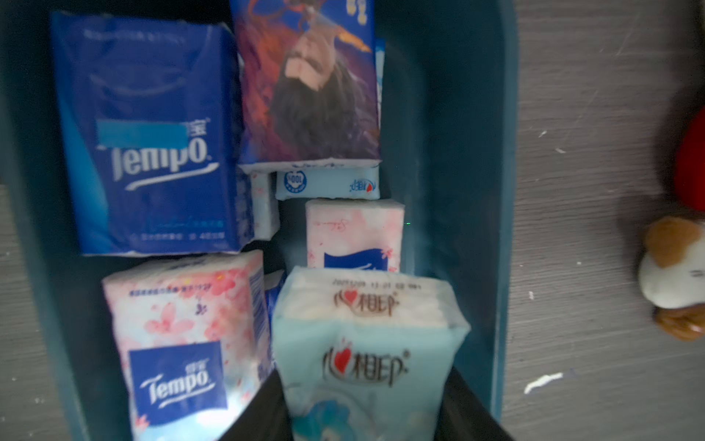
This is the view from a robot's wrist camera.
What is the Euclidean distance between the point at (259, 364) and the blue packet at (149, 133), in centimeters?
That's roughly 9.0 centimeters.
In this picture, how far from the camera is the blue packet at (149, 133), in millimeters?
Estimated at 81 millimeters.
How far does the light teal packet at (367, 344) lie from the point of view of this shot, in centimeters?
It's 5.7 centimeters away.
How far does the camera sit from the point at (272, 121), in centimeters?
I'd estimate 8.2 centimeters.
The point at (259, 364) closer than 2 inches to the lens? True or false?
false
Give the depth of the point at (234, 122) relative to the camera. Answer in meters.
I'd say 0.089 meters.
